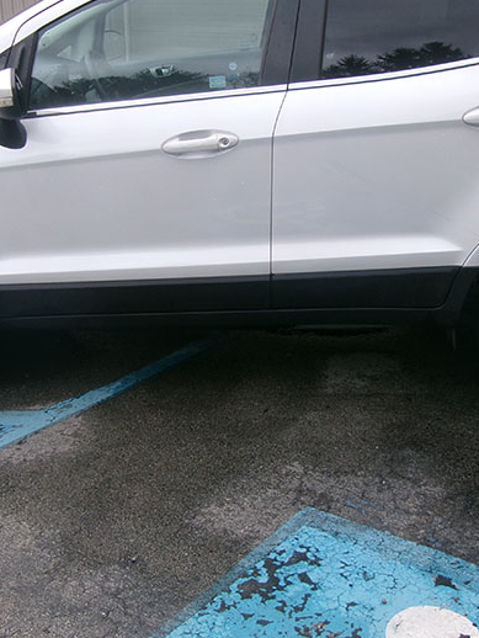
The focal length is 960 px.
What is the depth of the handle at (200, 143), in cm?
309.7
